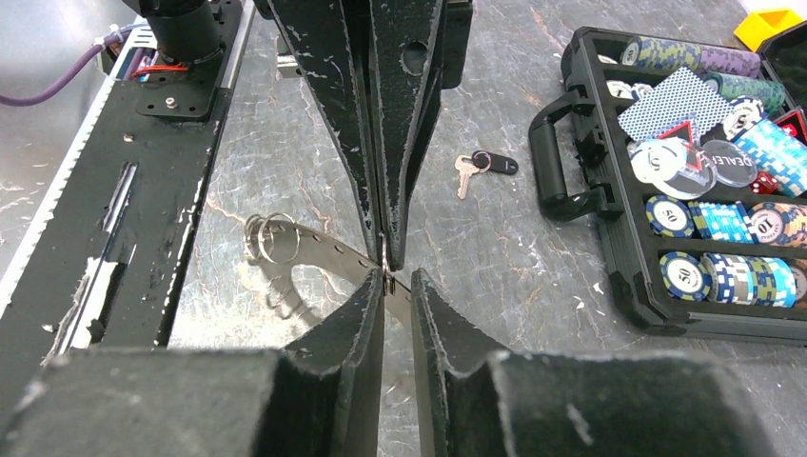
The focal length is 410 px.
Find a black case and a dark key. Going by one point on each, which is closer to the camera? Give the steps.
Black case: pixel (671, 316), depth ≈ 29.1 cm
Dark key: pixel (502, 164), depth ≈ 41.5 cm
Comparison: 29.1 < 41.5
Closer to the camera: black case
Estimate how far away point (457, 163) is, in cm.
41.4
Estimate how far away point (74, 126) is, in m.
0.397
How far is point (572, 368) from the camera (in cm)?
3.4
